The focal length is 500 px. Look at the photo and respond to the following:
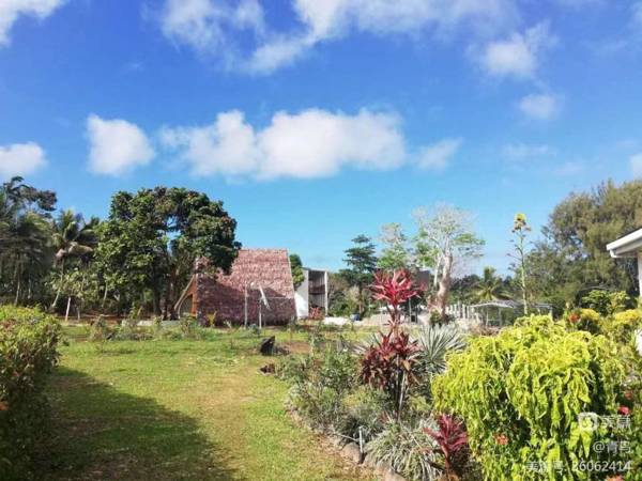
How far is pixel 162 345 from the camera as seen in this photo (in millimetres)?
16219

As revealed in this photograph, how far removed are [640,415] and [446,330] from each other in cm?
379

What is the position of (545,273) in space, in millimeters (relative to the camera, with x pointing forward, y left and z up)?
(41000, -18497, -2693)

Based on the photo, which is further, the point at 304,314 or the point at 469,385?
the point at 304,314

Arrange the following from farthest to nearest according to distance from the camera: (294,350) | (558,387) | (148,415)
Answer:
(294,350), (148,415), (558,387)

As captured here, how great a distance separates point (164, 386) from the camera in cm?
1020

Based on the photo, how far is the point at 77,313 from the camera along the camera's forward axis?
130 feet

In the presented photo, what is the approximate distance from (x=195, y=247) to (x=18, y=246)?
15.4 m

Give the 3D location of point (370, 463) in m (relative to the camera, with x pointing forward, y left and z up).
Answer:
(5.65, -0.57, -2.54)

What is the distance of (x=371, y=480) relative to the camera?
525cm

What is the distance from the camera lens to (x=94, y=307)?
43.5 meters

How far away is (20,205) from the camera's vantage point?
3619 centimetres

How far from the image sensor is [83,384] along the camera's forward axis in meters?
10.2

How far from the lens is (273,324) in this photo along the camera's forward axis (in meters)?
32.9

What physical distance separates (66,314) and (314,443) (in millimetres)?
36516

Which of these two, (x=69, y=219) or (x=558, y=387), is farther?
(x=69, y=219)

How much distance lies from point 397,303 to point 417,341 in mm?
924

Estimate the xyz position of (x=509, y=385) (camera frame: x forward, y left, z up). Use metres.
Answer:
(3.21, -1.22, -0.94)

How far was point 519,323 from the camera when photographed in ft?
13.2

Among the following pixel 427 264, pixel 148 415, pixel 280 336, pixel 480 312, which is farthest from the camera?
pixel 427 264

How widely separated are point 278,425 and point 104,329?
1218cm

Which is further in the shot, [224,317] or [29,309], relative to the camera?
[224,317]

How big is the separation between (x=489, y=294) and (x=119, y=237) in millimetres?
36434
